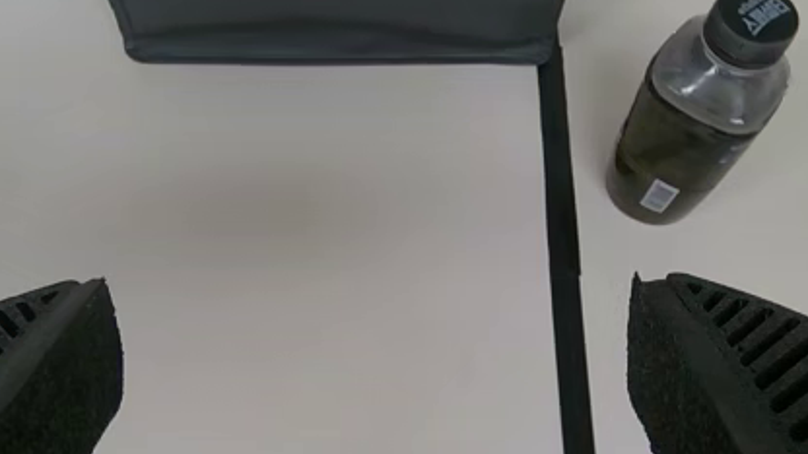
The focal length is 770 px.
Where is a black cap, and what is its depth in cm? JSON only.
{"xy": [752, 18], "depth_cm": 35.1}
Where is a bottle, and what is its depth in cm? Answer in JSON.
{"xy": [719, 76], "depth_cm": 36.9}
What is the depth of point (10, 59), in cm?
52.5
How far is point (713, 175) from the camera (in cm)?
42.1
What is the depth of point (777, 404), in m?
0.086
